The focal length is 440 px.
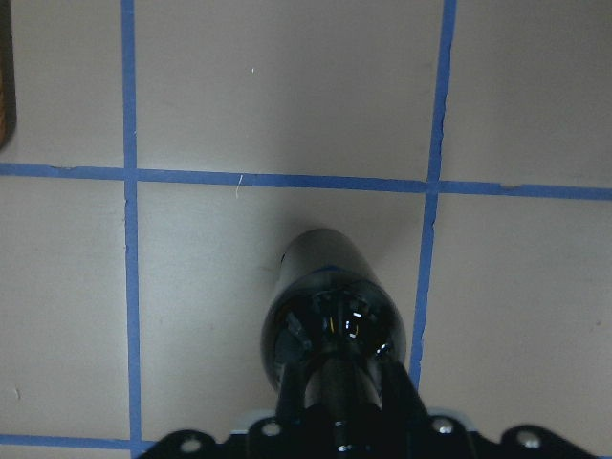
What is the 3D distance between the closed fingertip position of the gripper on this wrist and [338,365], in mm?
9

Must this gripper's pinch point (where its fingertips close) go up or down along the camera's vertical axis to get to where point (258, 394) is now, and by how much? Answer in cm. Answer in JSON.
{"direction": "down", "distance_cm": 8.5}

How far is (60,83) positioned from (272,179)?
0.583ft

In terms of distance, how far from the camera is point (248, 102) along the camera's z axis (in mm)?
343

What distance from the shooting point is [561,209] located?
0.359 m

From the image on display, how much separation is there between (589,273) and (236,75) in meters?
0.330

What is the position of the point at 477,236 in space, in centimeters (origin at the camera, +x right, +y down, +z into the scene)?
(13.7, 0.7, 36.2)

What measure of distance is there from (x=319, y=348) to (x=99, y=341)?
0.880 ft

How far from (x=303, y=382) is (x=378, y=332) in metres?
0.057

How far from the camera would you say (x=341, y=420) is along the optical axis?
0.132 metres

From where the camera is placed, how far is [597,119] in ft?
1.140

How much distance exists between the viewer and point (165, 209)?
357 millimetres

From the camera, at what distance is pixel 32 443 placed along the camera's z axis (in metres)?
0.390

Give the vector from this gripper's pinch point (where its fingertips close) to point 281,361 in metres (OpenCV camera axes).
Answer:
(-0.025, 0.002, 0.039)

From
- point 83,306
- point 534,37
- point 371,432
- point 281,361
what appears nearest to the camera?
point 371,432

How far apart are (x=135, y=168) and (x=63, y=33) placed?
0.368 feet

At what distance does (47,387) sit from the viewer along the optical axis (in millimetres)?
381

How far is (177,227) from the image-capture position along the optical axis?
35.9cm

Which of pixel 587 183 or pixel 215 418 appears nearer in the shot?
pixel 587 183

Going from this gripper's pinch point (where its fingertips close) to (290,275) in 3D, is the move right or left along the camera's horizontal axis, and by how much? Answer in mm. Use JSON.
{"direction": "left", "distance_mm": 23}

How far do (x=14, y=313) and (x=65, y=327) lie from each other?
44 millimetres

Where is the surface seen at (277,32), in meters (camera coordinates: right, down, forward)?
(-0.025, -0.148, 0.335)

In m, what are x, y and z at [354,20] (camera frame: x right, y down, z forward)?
(0.033, -0.157, 0.334)

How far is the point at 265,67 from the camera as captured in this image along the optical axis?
1.112 ft

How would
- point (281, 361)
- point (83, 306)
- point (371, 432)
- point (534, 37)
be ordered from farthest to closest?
point (83, 306) → point (534, 37) → point (281, 361) → point (371, 432)

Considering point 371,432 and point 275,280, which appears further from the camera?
point 275,280

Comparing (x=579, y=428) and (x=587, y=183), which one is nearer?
(x=587, y=183)
